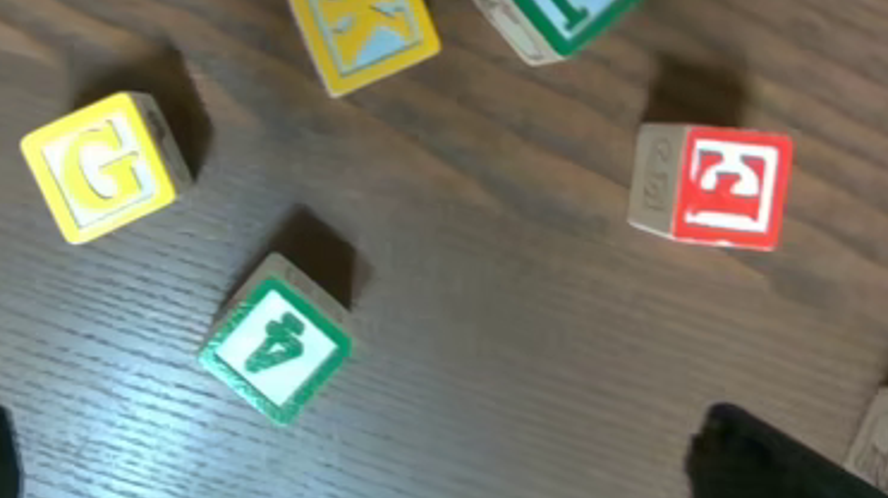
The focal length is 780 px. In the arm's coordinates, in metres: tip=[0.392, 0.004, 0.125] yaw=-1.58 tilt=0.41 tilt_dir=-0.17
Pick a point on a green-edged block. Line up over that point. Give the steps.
Green-edged block: pixel (276, 353)
Spot straight below the gripper: (314, 277)
Error right in the picture ≈ -0.010 m
Error up in the picture ≈ -0.017 m
Picture right, in the arm's axes = (cos(yaw), sin(yaw)) = (cos(-1.58), sin(-1.58)) = (-0.009, -1.000)
Picture up, in the arm's axes = (-sin(yaw), cos(yaw)) = (1.000, -0.009)
Move = error right * picture right + error up * picture up = -0.010 * (-0.009, -1.000) + (-0.017) * (1.000, -0.009) = (-0.017, 0.010) m
Target = tip + move = (0.392, 0.004) + (-0.017, 0.010) = (0.375, 0.014) m
Length of the move = sqrt((-0.017)^2 + 0.010^2) = 0.01972 m
Lined up before moving (within 0.02 m)? 0.01972 < 0.02, so yes
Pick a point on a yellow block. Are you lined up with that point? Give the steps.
Yellow block: pixel (355, 3)
Spot straight below the gripper: (314, 277)
Error right in the picture ≈ 0.009 m
Error up in the picture ≈ 0.071 m
Picture right, in the arm's axes = (cos(yaw), sin(yaw)) = (cos(-1.58), sin(-1.58)) = (-0.009, -1.000)
Picture up, in the arm's axes = (-sin(yaw), cos(yaw)) = (1.000, -0.009)
Move = error right * picture right + error up * picture up = 0.009 * (-0.009, -1.000) + 0.071 * (1.000, -0.009) = (0.071, -0.010) m
Target = tip + move = (0.392, 0.004) + (0.071, -0.010) = (0.463, -0.006) m
Length of the move = sqrt(0.071^2 + (-0.010)^2) = 0.072 m
Lined up (within 0.02 m)? 0.072 >= 0.02, so no
